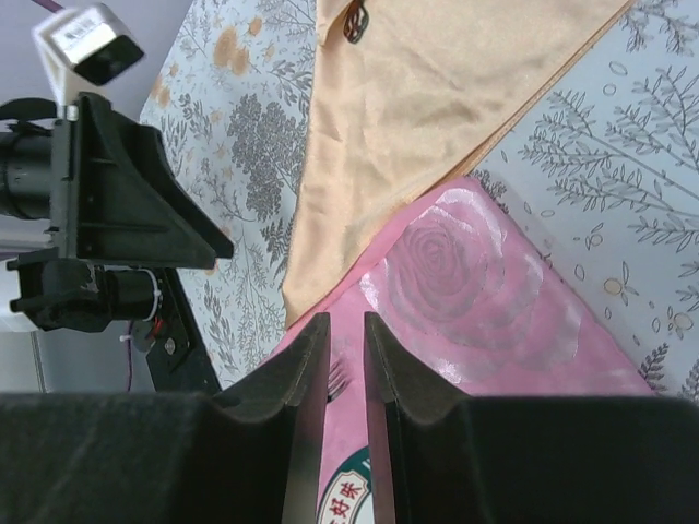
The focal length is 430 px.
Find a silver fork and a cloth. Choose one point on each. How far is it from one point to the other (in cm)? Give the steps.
Silver fork: pixel (339, 381), depth: about 33.9 cm
Cloth: pixel (440, 75), depth: about 30.0 cm
Difference across the image: about 23.6 cm
Depth difference = 33.9 - 30.0 = 3.9 cm
Distance = sqrt(difference across the image^2 + depth difference^2) = sqrt(23.6^2 + 3.9^2) = 23.9 cm
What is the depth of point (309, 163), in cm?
36.2
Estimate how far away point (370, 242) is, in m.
0.317
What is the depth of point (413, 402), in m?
0.074
